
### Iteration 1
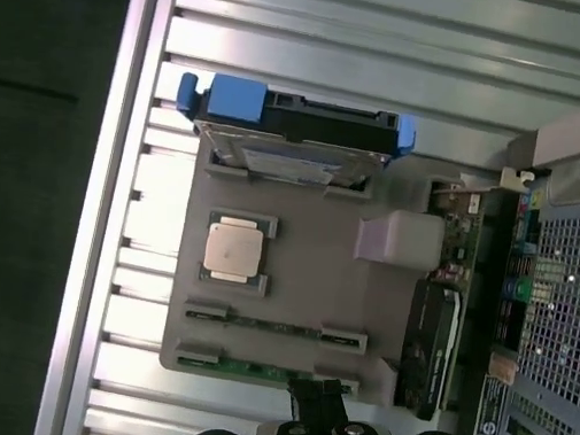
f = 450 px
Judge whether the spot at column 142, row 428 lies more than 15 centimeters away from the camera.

Yes

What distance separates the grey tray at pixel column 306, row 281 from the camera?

Approximately 37 centimeters.

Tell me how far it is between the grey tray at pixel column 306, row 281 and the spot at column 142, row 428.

Straight line: 18 centimeters.

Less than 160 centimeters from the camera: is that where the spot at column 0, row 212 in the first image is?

Yes

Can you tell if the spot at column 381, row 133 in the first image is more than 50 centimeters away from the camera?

No


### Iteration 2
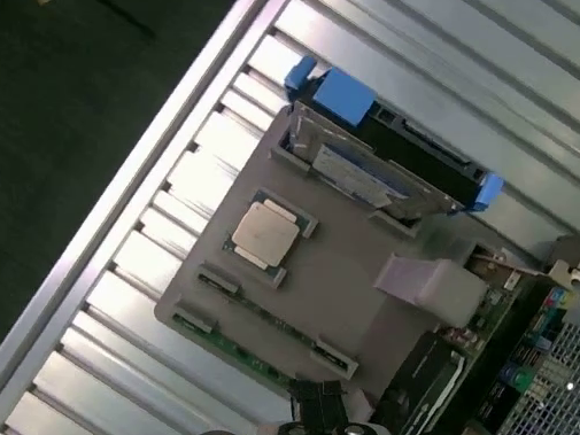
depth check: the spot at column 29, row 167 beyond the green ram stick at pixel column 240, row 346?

Yes

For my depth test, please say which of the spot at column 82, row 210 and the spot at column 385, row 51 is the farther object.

The spot at column 82, row 210 is the farther one.

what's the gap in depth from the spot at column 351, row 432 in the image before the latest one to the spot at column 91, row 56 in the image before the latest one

I'd say 114 centimeters.

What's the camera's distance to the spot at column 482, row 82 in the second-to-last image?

I'd say 39 centimeters.

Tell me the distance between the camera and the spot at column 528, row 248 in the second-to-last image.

It's roughly 34 centimeters from the lens.

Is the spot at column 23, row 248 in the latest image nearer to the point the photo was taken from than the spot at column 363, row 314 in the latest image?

No

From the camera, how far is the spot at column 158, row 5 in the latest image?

Somewhere near 126 centimeters.

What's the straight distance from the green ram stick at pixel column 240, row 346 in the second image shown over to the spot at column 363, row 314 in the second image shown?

About 10 centimeters, straight-line.

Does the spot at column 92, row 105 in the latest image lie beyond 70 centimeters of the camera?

Yes

